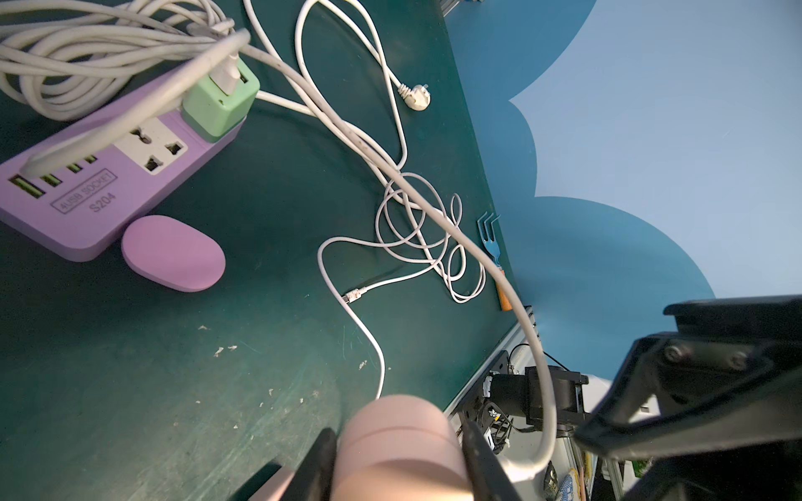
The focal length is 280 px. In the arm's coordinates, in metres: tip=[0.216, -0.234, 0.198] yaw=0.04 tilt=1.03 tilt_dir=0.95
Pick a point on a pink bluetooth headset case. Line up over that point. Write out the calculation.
Pink bluetooth headset case: pixel (399, 443)
Spot straight below the gripper: (395, 432)
Error right in the picture ≈ -0.015 m
Error up in the picture ≈ 0.003 m
Picture right, in the arm's axes = (cos(yaw), sin(yaw)) = (cos(0.04), sin(0.04)) = (0.999, 0.040)
Picture up, in the arm's axes = (-sin(yaw), cos(yaw)) = (-0.040, 0.999)
Move = error right * picture right + error up * picture up = -0.015 * (0.999, 0.040) + 0.003 * (-0.040, 0.999) = (-0.015, 0.002) m
New position = tip + move = (0.216, -0.234) + (-0.015, 0.002) = (0.201, -0.232) m
Length of the move = sqrt((-0.015)^2 + 0.002^2) = 0.015 m
Lined up before moving (within 0.02 m)? 0.015 < 0.02, so yes
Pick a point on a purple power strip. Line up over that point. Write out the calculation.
Purple power strip: pixel (99, 182)
Spot straight below the gripper: (395, 432)
Error right in the picture ≈ -0.092 m
Error up in the picture ≈ 0.117 m
Picture right, in the arm's axes = (cos(yaw), sin(yaw)) = (cos(0.04), sin(0.04)) = (0.999, 0.040)
Picture up, in the arm's axes = (-sin(yaw), cos(yaw)) = (-0.040, 0.999)
Move = error right * picture right + error up * picture up = -0.092 * (0.999, 0.040) + 0.117 * (-0.040, 0.999) = (-0.097, 0.113) m
New position = tip + move = (0.216, -0.234) + (-0.097, 0.113) = (0.119, -0.121) m
Length of the move = sqrt((-0.097)^2 + 0.113^2) = 0.149 m
Lined up before moving (within 0.02 m)? 0.149 >= 0.02, so no
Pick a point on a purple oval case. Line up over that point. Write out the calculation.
Purple oval case: pixel (173, 254)
Spot straight below the gripper: (395, 432)
Error right in the picture ≈ -0.052 m
Error up in the picture ≈ 0.087 m
Picture right, in the arm's axes = (cos(yaw), sin(yaw)) = (cos(0.04), sin(0.04)) = (0.999, 0.040)
Picture up, in the arm's axes = (-sin(yaw), cos(yaw)) = (-0.040, 0.999)
Move = error right * picture right + error up * picture up = -0.052 * (0.999, 0.040) + 0.087 * (-0.040, 0.999) = (-0.055, 0.085) m
New position = tip + move = (0.216, -0.234) + (-0.055, 0.085) = (0.161, -0.149) m
Length of the move = sqrt((-0.055)^2 + 0.085^2) = 0.101 m
Lined up before moving (within 0.02 m)? 0.101 >= 0.02, so no
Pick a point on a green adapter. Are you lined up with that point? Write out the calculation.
Green adapter: pixel (219, 101)
Spot straight below the gripper: (395, 432)
Error right in the picture ≈ -0.049 m
Error up in the picture ≈ 0.173 m
Picture right, in the arm's axes = (cos(yaw), sin(yaw)) = (cos(0.04), sin(0.04)) = (0.999, 0.040)
Picture up, in the arm's axes = (-sin(yaw), cos(yaw)) = (-0.040, 0.999)
Move = error right * picture right + error up * picture up = -0.049 * (0.999, 0.040) + 0.173 * (-0.040, 0.999) = (-0.056, 0.171) m
New position = tip + move = (0.216, -0.234) + (-0.056, 0.171) = (0.160, -0.063) m
Length of the move = sqrt((-0.056)^2 + 0.171^2) = 0.180 m
Lined up (within 0.02 m)? 0.180 >= 0.02, so no
